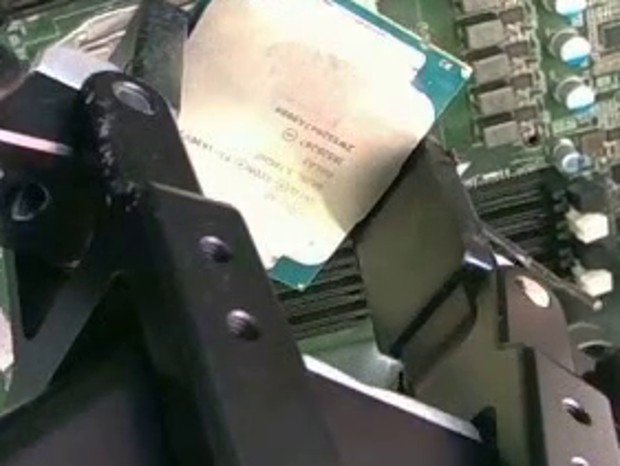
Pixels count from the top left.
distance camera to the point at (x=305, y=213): 15.3 cm
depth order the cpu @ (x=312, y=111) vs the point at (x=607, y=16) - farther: the point at (x=607, y=16)
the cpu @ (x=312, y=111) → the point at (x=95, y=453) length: 8.4 cm
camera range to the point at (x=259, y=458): 6.7 cm
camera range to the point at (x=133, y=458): 7.0 cm
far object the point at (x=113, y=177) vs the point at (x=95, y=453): the point at (x=113, y=177)
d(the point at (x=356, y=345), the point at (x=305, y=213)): 15.2 cm
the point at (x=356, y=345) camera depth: 29.9 cm
